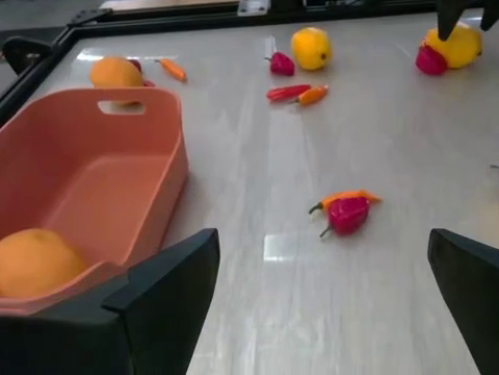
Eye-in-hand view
Input: To be placed on the fruit seen at x=33, y=261, does the shallow orange plastic bin seen at x=77, y=172 have to go down or up in the frame?
Output: Down
Input: Relative to the shallow orange plastic bin seen at x=77, y=172, is the fruit seen at x=33, y=261 closer to or farther from the camera?
Output: Closer
Input: Horizontally in the frame, is the shallow orange plastic bin seen at x=77, y=172 to the right or left of the hand?
Output: Left
Input: Which lateral direction increases the gripper's distance from the fruit seen at x=33, y=261?
Output: Right
